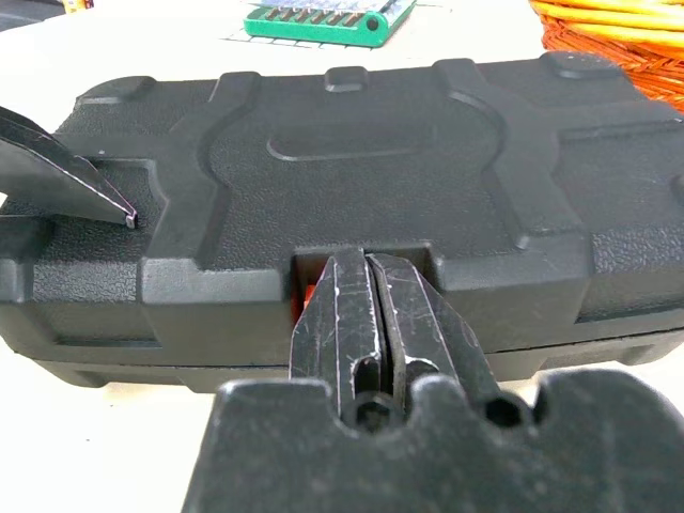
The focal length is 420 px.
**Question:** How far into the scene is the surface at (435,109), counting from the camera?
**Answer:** ~0.160 m

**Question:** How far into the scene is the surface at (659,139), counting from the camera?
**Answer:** ~0.136 m

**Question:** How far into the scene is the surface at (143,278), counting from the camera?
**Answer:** ~0.108 m

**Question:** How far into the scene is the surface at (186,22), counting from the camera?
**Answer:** ~0.420 m

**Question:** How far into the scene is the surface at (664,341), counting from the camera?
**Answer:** ~0.127 m

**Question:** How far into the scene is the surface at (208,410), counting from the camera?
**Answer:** ~0.142 m

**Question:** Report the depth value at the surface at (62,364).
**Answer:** ~0.130 m

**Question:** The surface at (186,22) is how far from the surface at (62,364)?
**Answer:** ~0.401 m

